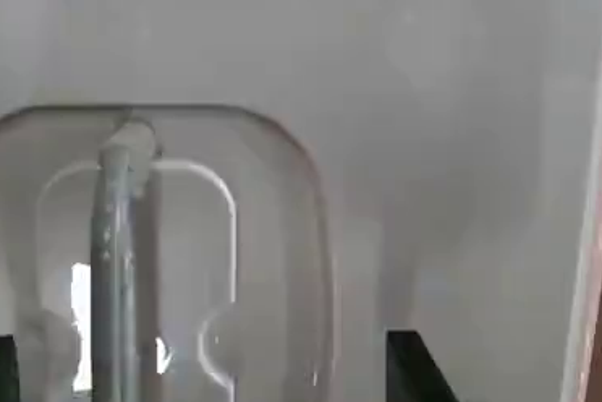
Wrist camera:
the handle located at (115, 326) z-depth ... 6.2 inches
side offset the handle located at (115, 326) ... Left 0.9 inches
